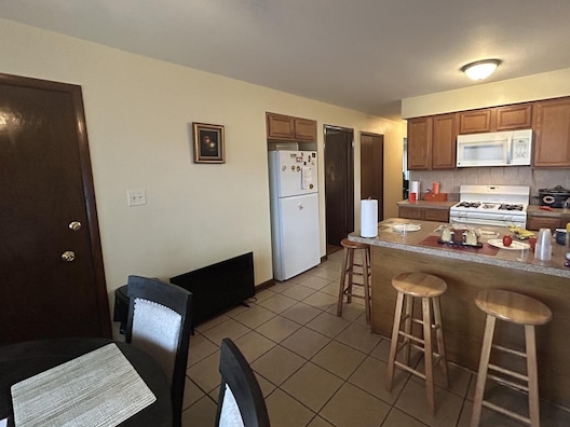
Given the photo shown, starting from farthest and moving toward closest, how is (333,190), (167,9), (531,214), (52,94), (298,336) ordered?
(333,190) > (531,214) > (298,336) > (52,94) > (167,9)

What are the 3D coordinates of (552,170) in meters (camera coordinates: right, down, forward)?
(3.15, -0.51, 3.15)

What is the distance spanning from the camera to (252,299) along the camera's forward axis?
3.22 meters

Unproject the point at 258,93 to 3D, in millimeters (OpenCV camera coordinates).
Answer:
(-280, -1329, 3122)

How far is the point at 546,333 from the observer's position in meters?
1.61

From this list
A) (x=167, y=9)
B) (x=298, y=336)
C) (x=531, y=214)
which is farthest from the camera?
(x=531, y=214)

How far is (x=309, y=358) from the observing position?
2198mm

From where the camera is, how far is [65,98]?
78.3 inches

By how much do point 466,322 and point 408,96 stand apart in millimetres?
2963

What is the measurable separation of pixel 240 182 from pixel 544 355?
2735 millimetres

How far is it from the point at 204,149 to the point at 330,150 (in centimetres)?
242

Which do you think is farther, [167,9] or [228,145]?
[228,145]

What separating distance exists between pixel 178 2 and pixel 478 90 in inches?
136

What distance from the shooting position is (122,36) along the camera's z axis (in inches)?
77.0

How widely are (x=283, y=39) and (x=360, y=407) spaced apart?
8.03 ft

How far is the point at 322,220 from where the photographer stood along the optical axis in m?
4.19

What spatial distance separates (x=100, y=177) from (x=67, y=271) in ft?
2.24

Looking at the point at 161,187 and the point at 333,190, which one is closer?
the point at 161,187

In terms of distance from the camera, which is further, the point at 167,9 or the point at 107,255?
the point at 107,255

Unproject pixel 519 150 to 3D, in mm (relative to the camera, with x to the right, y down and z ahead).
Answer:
(2686, -725, 3067)

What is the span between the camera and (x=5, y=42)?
1772mm

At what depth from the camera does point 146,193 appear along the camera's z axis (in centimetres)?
243

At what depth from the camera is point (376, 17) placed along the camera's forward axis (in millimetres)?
1692
